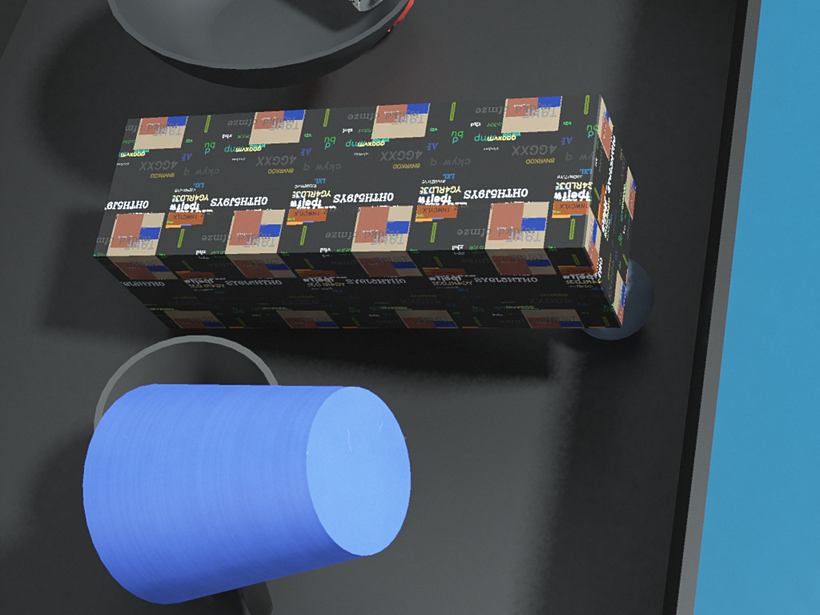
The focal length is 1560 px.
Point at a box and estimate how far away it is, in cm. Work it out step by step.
Location: (375, 217)
Opposite edges: (104, 211), (633, 211)
Apparent size = 633 − 104 = 529 px
Actual size ≈ 23.4 cm
Distance = focal length × actual size / apparent size = 1560 × 23.4 / 529 = 69.0 cm
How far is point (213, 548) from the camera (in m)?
0.523
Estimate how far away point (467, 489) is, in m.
0.694
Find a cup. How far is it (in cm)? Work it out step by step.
Location: (241, 484)
Opposite edges: (83, 494), (409, 494)
Apparent size = 409 − 83 = 326 px
Actual size ≈ 11.3 cm
Distance = focal length × actual size / apparent size = 1560 × 11.3 / 326 = 54.1 cm
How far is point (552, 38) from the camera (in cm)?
84.0
